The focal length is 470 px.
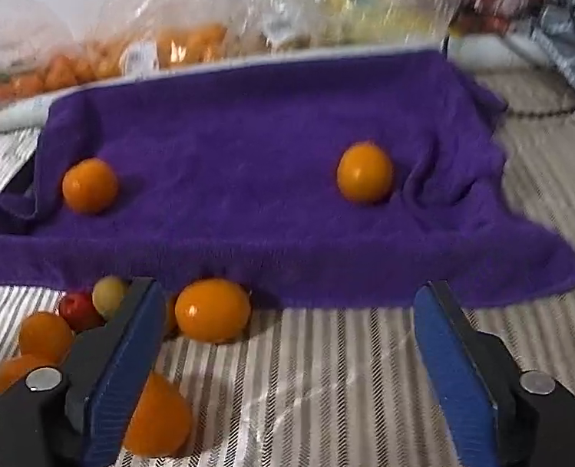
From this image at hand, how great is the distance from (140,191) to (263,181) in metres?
0.09

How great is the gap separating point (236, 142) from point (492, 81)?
0.722 ft

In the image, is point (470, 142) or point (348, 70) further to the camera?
point (348, 70)

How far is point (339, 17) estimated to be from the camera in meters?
0.38

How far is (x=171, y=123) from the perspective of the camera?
38.9cm

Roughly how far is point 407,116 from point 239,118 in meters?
0.14

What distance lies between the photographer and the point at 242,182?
0.31 metres

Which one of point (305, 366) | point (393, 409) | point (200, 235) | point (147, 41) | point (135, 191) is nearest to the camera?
point (393, 409)

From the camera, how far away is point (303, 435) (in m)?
0.19

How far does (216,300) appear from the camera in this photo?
220 millimetres

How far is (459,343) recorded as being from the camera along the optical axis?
0.09 m

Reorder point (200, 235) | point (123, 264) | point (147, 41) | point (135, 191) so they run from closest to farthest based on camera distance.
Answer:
1. point (123, 264)
2. point (200, 235)
3. point (135, 191)
4. point (147, 41)

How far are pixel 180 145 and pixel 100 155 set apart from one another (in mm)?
76

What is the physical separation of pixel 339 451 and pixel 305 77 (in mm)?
285

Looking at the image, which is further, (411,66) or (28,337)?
(411,66)

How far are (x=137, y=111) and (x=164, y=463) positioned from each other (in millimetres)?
308

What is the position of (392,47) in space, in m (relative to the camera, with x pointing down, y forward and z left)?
(-0.147, 0.352, -0.085)

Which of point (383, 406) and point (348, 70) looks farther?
point (348, 70)

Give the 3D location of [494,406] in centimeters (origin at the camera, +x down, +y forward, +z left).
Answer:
(3.1, 7.2, -3.5)

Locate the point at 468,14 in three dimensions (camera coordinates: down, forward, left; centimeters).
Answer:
(-18.6, 35.8, -16.0)

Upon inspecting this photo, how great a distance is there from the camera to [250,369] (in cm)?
21.8

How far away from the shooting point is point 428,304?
0.347 feet

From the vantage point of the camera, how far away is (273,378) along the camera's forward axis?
21.3 centimetres
